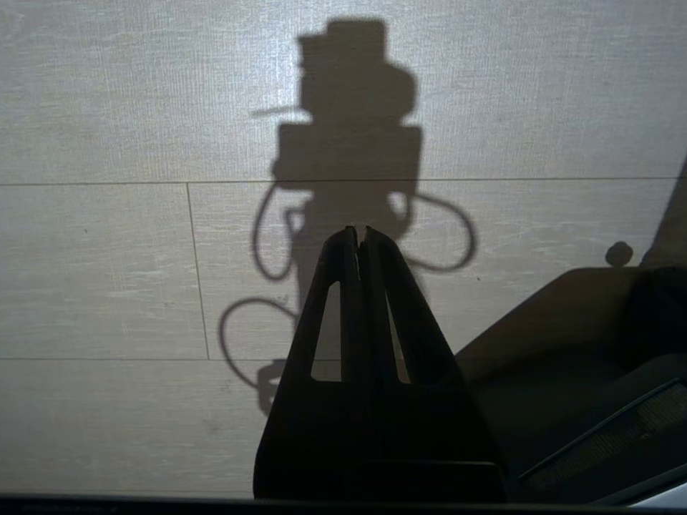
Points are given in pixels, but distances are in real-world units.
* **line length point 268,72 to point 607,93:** 29.5 cm
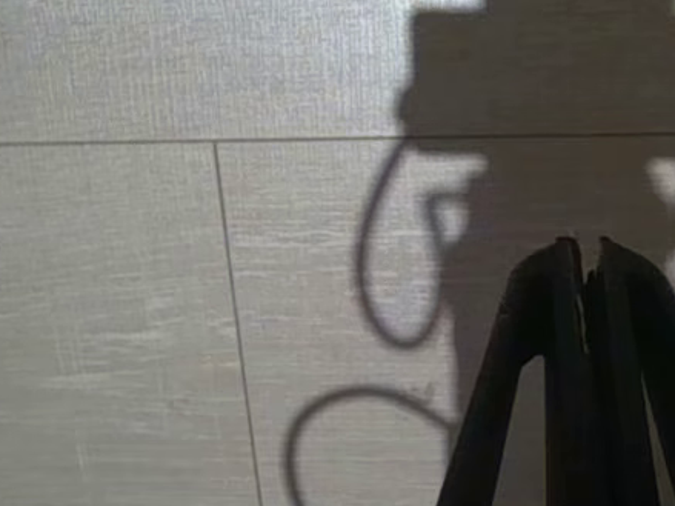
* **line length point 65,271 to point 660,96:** 27.9 cm
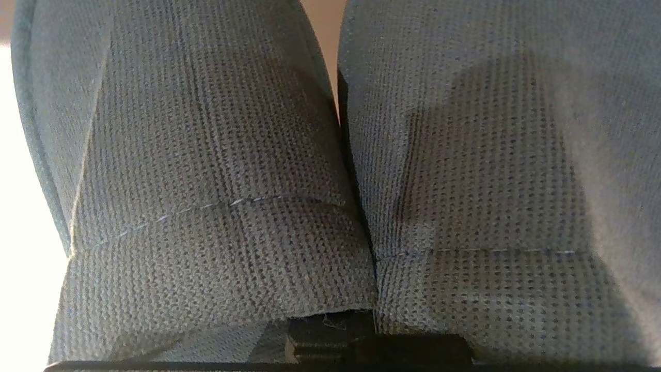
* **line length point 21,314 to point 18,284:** 3.2 cm
